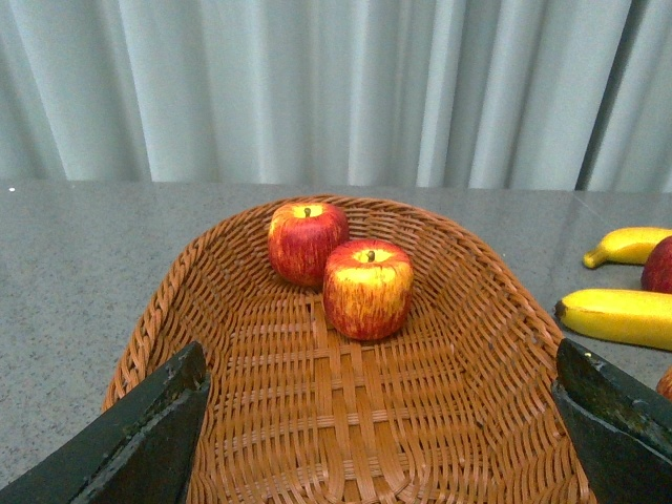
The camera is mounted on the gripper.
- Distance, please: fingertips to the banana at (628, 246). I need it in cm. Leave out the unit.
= 44.1
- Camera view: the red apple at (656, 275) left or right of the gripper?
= right
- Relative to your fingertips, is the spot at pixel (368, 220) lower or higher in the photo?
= higher
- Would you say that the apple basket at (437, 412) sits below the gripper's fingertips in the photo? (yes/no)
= yes
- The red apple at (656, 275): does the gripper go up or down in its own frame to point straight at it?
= down
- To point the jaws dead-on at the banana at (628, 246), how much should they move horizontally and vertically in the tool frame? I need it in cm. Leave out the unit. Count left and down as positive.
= [-29.4, 13.5]
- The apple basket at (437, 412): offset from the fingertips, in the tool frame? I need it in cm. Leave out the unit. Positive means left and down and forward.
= [-5.4, 14.1, 9.7]
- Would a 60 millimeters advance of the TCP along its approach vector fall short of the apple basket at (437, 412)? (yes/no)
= yes
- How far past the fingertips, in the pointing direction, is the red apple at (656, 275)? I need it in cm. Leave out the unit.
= 22.4
